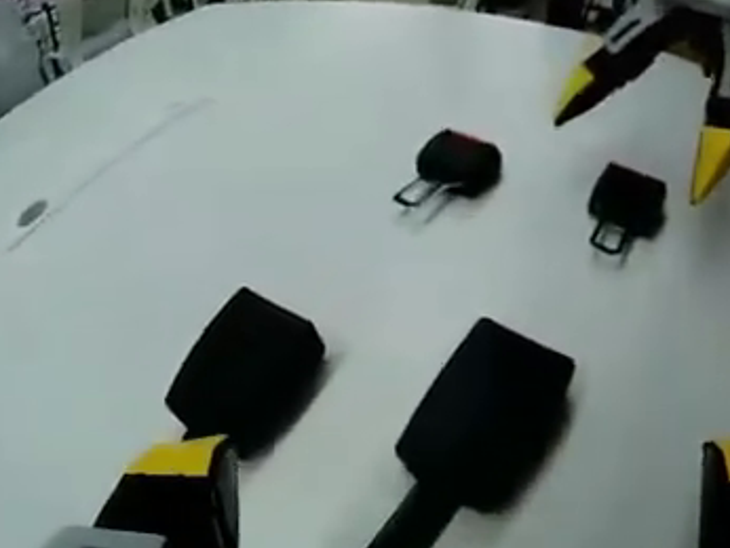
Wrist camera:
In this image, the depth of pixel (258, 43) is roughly 60.2 cm.
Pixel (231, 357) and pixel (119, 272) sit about 14.9 cm from each other.
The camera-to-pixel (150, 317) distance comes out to 25.2 cm.
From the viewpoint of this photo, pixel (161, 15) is 250.6 cm away.
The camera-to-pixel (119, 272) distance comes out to 28.2 cm.
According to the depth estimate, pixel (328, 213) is 29.8 cm from the camera.
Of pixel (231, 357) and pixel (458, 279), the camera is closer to pixel (231, 357).
